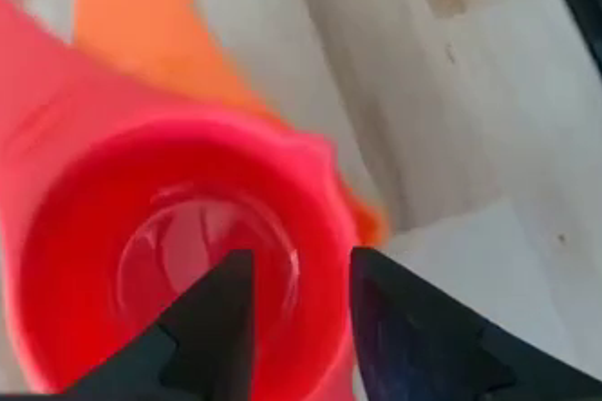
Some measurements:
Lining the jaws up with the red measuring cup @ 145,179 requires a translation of 4.0 centimeters to the left and 0.1 centimeters up.
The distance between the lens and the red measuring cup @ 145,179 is 15.7 centimeters.
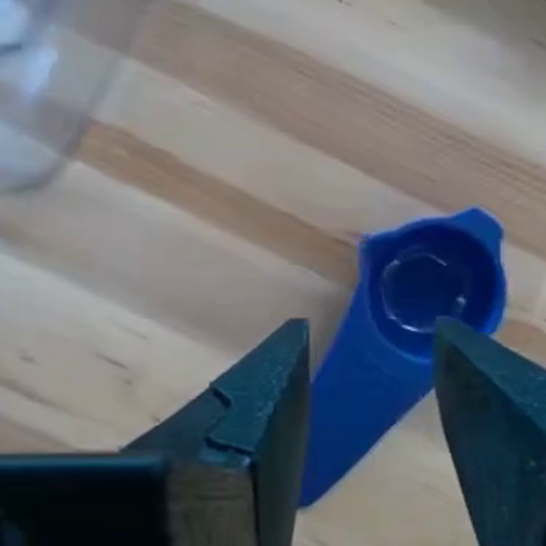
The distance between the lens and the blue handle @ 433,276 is 20.6 centimeters.
